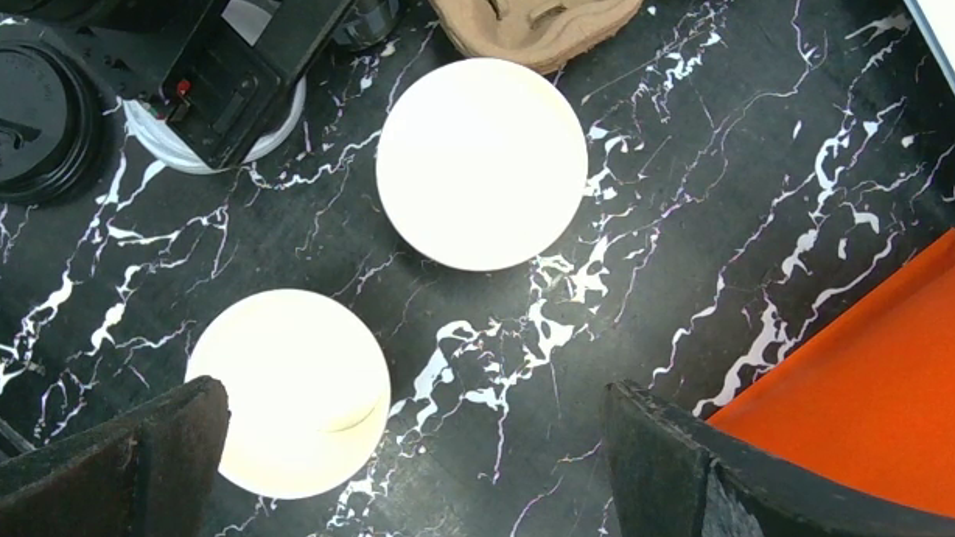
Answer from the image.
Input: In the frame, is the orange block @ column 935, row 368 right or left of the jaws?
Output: Right
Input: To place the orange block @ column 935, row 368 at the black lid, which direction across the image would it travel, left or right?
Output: Left
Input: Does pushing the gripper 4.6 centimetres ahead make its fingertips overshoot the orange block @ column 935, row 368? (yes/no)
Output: No
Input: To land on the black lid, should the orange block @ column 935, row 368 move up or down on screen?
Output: Up
